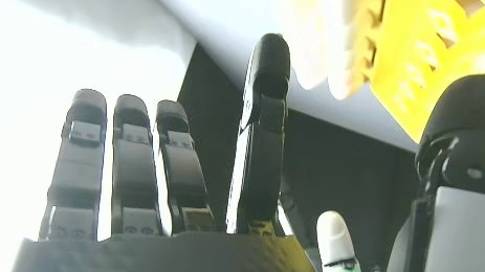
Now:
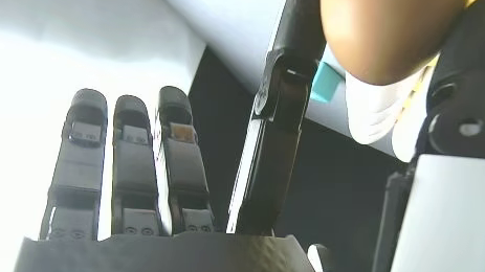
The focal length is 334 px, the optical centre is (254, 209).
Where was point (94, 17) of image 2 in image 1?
[108, 9]
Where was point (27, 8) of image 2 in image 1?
out of view
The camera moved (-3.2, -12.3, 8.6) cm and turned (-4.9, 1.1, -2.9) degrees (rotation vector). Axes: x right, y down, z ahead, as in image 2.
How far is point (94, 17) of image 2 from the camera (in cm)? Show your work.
Match in image 1: (108, 9)
Lens distortion: too large to triangulate
Depth: about 30.9 cm
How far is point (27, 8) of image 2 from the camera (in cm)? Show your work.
Match in image 1: out of view, so can't triangulate
Depth: about 25.5 cm
